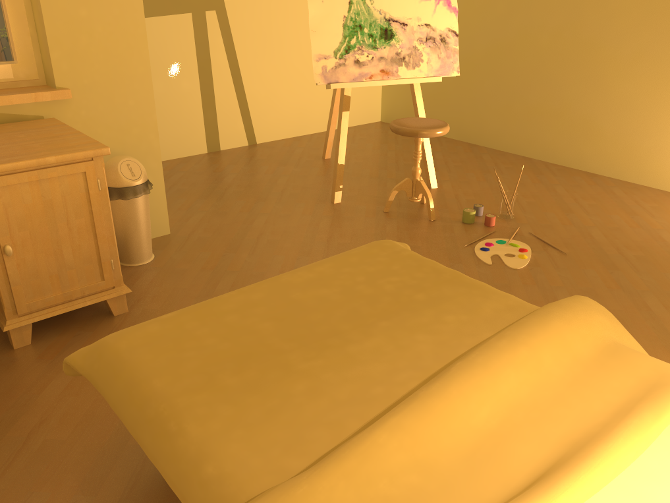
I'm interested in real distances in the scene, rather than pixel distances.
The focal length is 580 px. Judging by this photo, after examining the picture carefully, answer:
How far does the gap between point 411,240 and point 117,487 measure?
203cm

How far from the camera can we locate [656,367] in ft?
4.78

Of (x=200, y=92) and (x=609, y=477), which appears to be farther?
(x=200, y=92)

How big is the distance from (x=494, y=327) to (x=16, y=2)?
2446mm

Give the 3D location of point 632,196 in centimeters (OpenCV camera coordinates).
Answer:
(201, -37, 394)

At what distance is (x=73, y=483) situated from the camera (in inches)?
64.9

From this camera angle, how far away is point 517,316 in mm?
1675

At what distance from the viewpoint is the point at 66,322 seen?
7.95 feet

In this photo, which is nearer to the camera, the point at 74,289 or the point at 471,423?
the point at 471,423

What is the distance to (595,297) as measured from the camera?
2.66 m

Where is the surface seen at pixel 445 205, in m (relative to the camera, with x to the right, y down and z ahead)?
(0.71, -0.30, 3.75)

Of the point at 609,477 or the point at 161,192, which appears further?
the point at 161,192

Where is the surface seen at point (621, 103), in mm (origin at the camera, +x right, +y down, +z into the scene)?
(2025, -1043, 4128)

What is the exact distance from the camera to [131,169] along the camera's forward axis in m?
2.75

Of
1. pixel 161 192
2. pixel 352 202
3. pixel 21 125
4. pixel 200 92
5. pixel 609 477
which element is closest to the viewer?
pixel 609 477

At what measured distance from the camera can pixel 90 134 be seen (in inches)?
111

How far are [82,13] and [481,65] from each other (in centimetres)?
333

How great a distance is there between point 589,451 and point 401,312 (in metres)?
0.67

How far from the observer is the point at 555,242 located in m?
3.22

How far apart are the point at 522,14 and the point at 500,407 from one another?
4.04 meters

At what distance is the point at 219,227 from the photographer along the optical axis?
133 inches

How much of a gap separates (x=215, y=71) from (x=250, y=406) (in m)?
3.87

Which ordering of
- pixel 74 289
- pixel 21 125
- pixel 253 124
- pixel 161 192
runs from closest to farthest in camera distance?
pixel 74 289, pixel 21 125, pixel 161 192, pixel 253 124
